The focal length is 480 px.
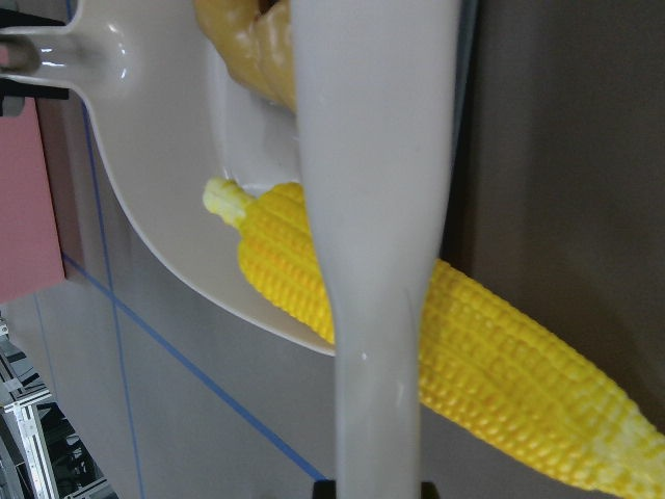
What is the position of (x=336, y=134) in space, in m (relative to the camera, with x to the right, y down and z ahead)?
(0.001, -0.026, 0.109)

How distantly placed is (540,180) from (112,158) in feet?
0.66

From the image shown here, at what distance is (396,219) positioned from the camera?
10.9cm

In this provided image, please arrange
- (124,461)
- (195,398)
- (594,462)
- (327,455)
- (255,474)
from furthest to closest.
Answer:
1. (124,461)
2. (195,398)
3. (255,474)
4. (327,455)
5. (594,462)

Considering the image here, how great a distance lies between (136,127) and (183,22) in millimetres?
59

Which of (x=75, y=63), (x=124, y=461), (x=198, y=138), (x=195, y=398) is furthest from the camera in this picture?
(x=124, y=461)

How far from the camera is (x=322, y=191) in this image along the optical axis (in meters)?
0.11

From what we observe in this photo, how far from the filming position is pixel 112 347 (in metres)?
0.60

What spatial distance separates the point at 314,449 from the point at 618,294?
0.23 meters

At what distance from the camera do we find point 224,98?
0.884 ft

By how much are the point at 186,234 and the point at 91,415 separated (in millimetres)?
662

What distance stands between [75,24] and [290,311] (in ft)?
0.58

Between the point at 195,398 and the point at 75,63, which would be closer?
the point at 75,63

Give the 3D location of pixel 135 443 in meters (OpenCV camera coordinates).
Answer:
(-0.258, 0.254, 0.625)

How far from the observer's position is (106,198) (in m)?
0.48

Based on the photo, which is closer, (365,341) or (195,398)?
(365,341)

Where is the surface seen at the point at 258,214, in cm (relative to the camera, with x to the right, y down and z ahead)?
(-2.9, -1.3, 18.5)

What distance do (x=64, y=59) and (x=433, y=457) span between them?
0.885 feet

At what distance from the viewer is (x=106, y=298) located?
0.56 meters

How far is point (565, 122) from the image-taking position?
158 mm

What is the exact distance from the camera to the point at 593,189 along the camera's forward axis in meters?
0.16

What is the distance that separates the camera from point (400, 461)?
0.359 ft

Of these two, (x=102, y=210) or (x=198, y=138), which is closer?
(x=198, y=138)
